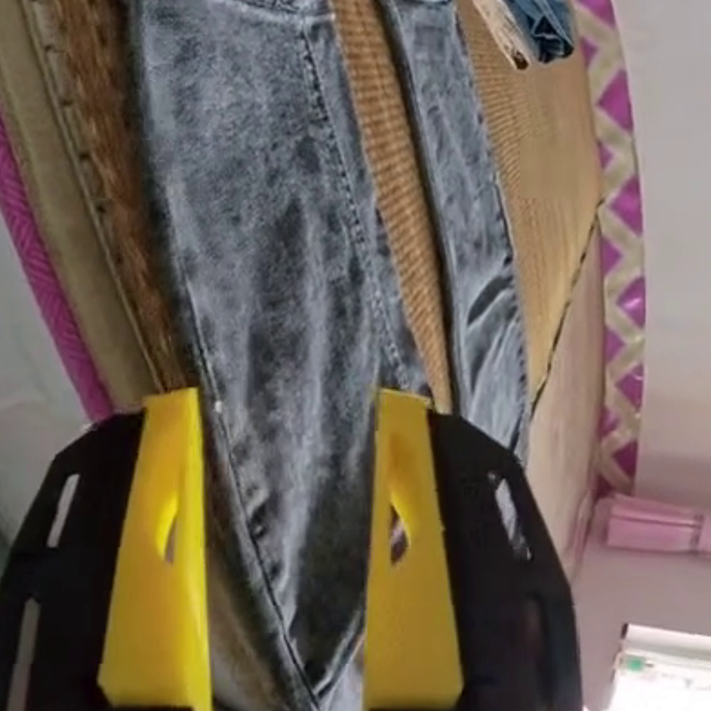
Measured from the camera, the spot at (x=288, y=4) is 26 cm away.
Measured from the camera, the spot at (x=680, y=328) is 224 cm away.
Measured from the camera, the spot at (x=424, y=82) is 44 cm away.
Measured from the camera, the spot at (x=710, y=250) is 200 cm away.
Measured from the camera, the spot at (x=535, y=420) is 92 cm away.
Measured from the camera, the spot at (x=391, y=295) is 38 cm away.
